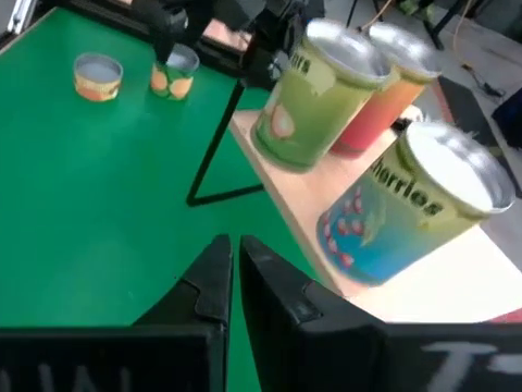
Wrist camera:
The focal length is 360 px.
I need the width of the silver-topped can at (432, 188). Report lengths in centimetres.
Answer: That'd be about 5.9 centimetres.
